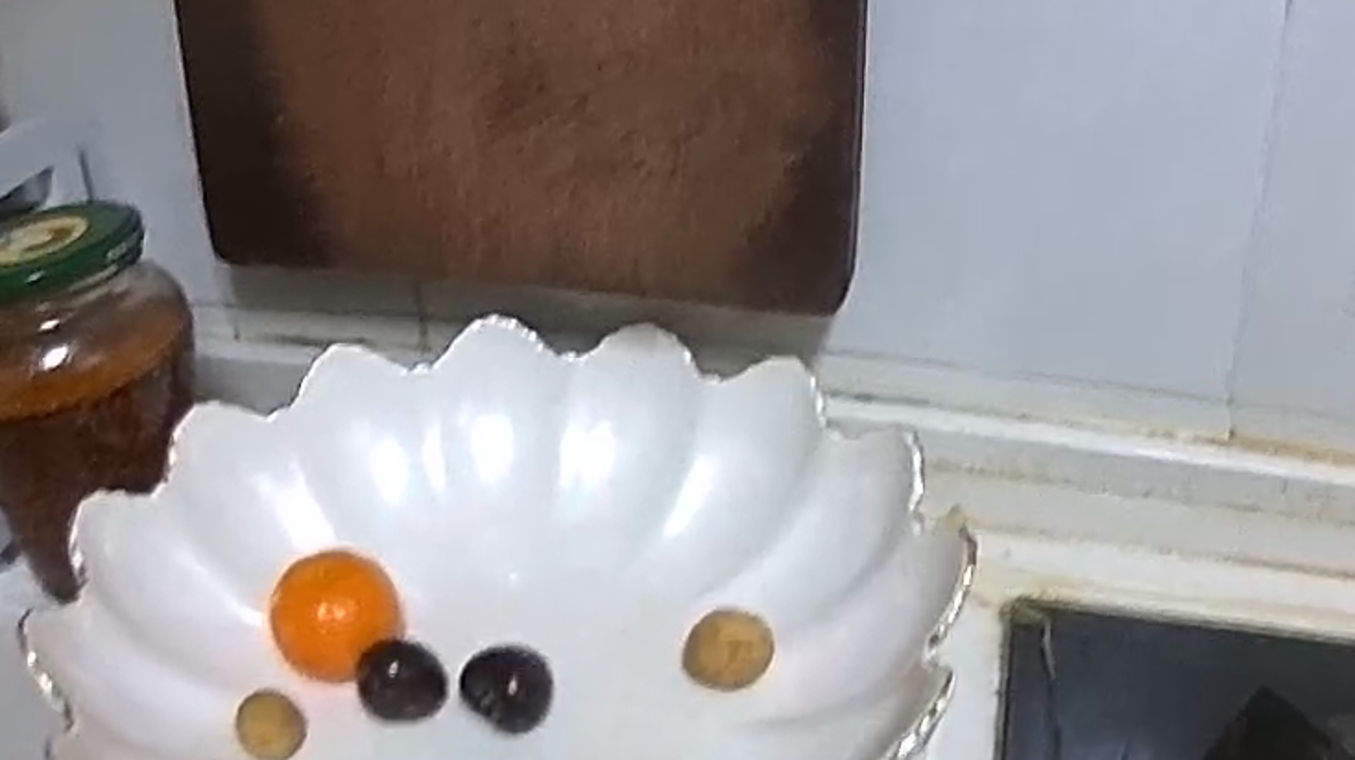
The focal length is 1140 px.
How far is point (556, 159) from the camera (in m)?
0.391
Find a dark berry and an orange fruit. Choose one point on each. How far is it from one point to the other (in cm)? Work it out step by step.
Dark berry: at (397, 681), depth ~ 34.6 cm
Orange fruit: at (336, 605), depth ~ 36.0 cm
Gap across the image ~ 3.2 cm
Depth gap = 36.0 - 34.6 = 1.4 cm
Distance = sqrt(gap across the image**2 + depth gap**2) = sqrt(3.2**2 + 1.4**2) = 3.5 cm
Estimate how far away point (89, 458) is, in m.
0.379
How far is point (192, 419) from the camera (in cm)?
39.8
